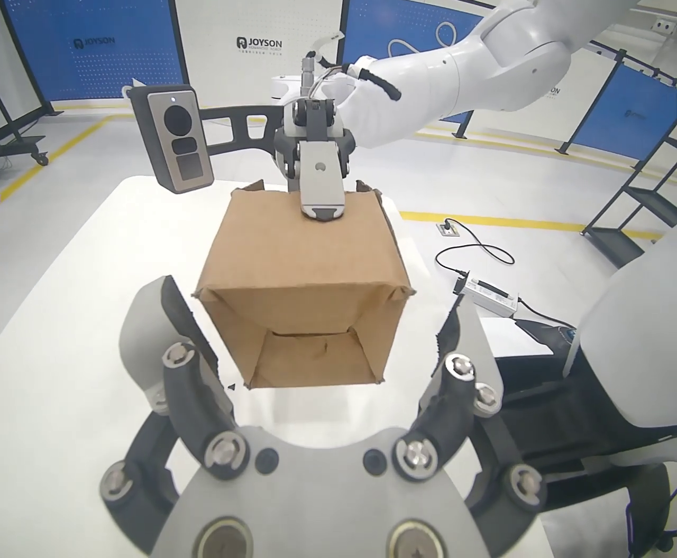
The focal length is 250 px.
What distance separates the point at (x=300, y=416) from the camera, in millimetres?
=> 263 mm
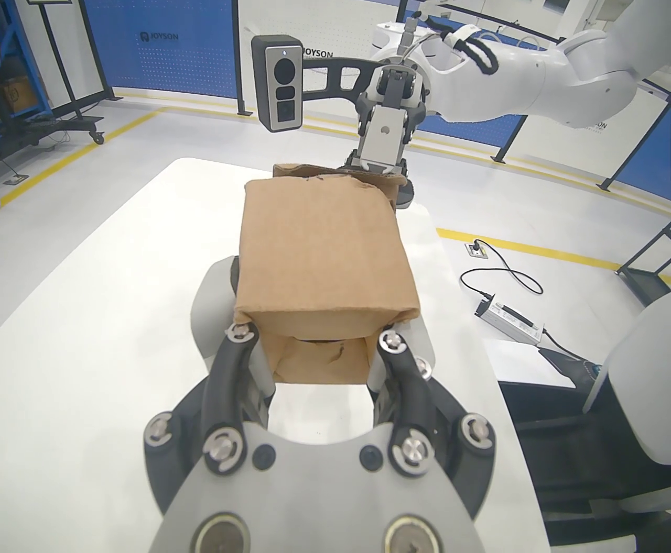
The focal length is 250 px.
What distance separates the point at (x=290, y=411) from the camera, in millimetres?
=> 248 mm
